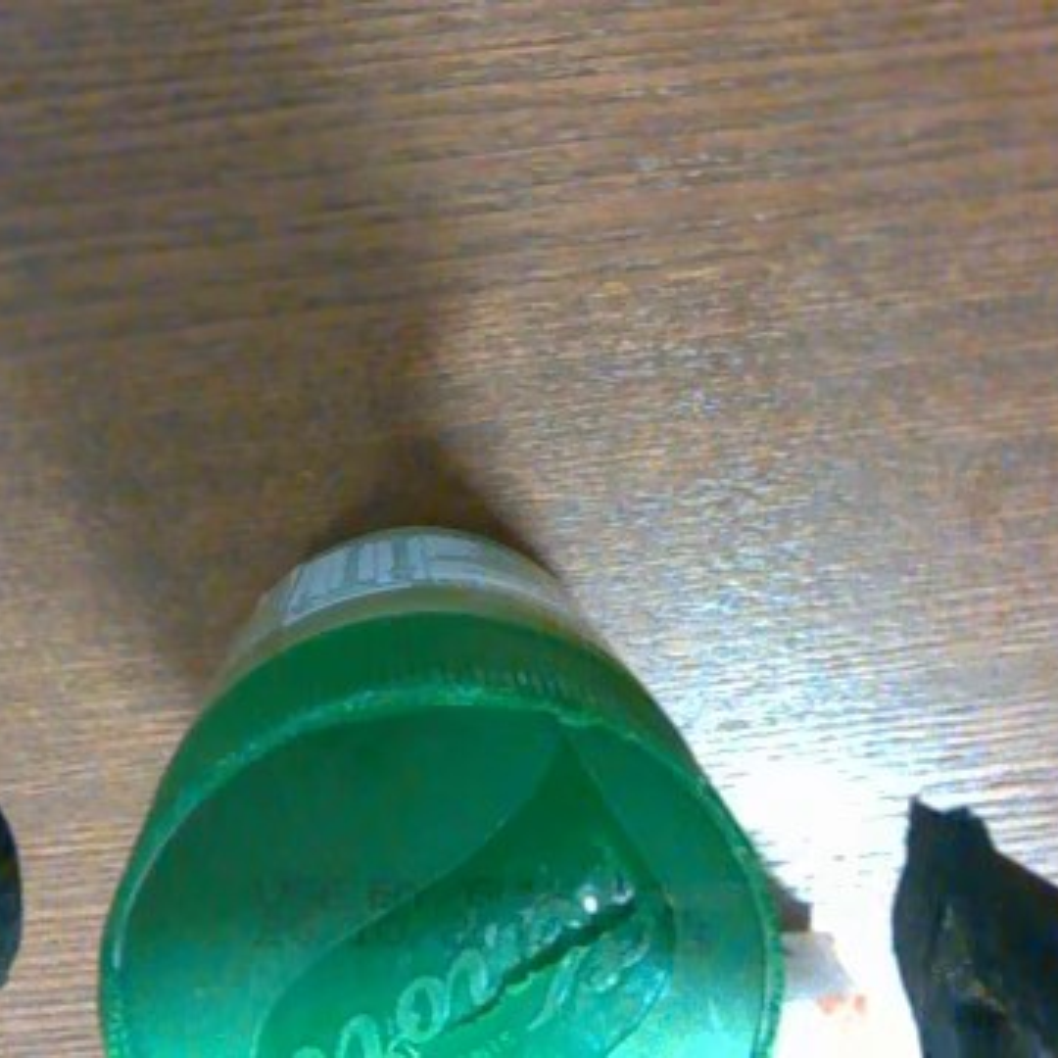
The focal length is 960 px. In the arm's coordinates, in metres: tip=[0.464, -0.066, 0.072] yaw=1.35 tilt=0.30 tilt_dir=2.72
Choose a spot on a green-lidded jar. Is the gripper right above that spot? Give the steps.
Green-lidded jar: at (448, 877)
Going straight down, the gripper lands at: (427, 875)
Error right in the image ≈ 0.001 m
Error up in the image ≈ 0.004 m
Image right, in the arm's axes = (cos(yaw), sin(yaw)) = (cos(1.35), sin(1.35)) = (0.219, 0.976)
Image up, in the arm's axes = (-sin(yaw), cos(yaw)) = (-0.976, 0.219)
Move = error right · image right + error up · image up = 0.001 · (0.219, 0.976) + 0.004 · (-0.976, 0.219) = (-0.004, 0.002) m
Target = tip + move = (0.464, -0.066) + (-0.004, 0.002) = (0.460, -0.064) m
Distance to move = √((-0.004)² + 0.002²) = 0.004 m
Lined up (within 0.02 m)? 0.004 < 0.02, so yes
